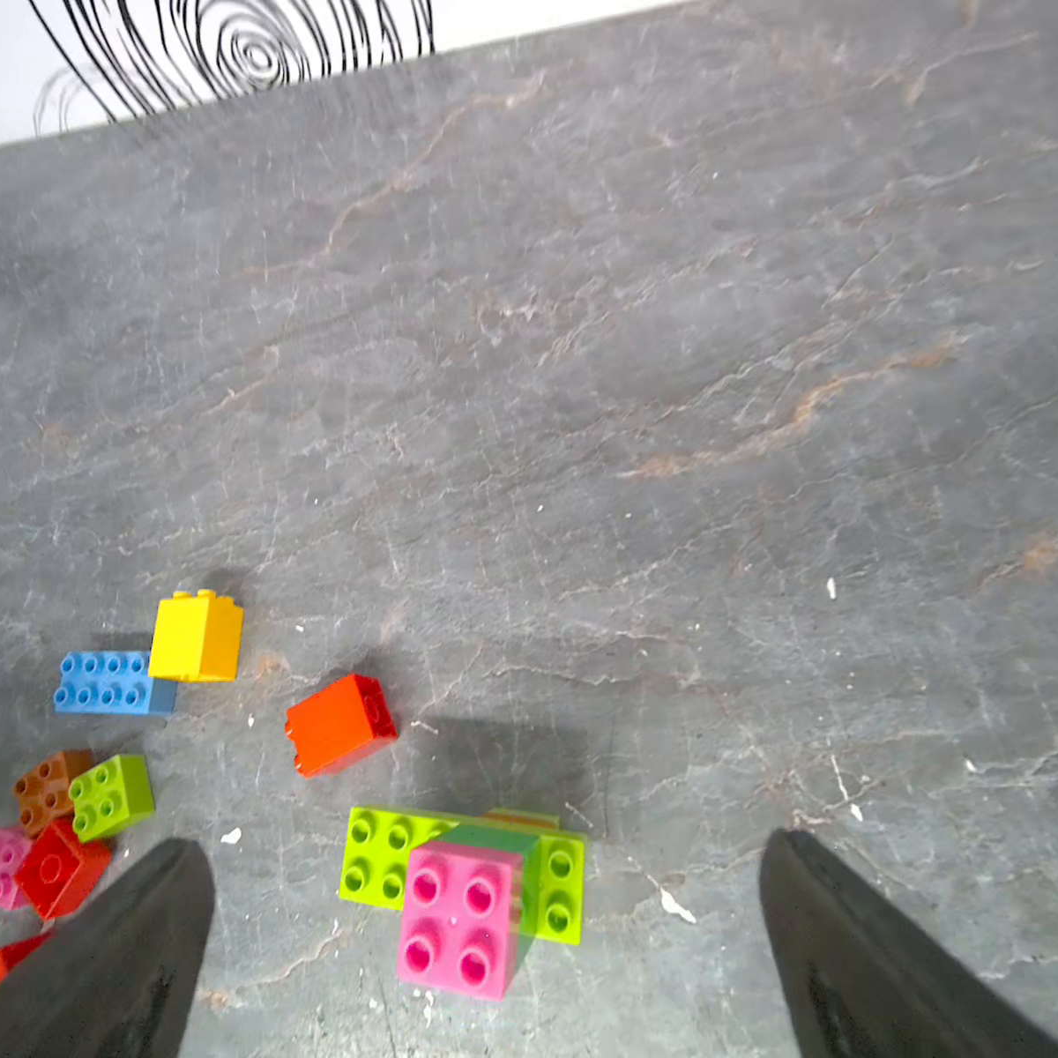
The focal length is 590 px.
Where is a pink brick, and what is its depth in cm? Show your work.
Location: (458, 945)
Edge pixels: (403, 913), (518, 926)
Size in pixels = √((518 - 403)² + (926 - 913)²) = 116 px
True size ≈ 3.4 cm
Distance from the camera = focal length × true size / size in pixels = 590 × 3.4 / 116 = 17.3 cm
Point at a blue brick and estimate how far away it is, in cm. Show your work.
Location: (106, 677)
Edge pixels: (62, 683), (174, 683)
Size in pixels = 174 - 62 = 112 px
True size ≈ 6.7 cm
Distance from the camera = focal length × true size / size in pixels = 590 × 6.7 / 112 = 35.3 cm
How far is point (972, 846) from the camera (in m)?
0.237
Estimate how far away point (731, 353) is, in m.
0.323
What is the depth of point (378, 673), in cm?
31.8
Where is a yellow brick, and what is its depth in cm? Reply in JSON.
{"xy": [199, 622], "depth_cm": 31.7}
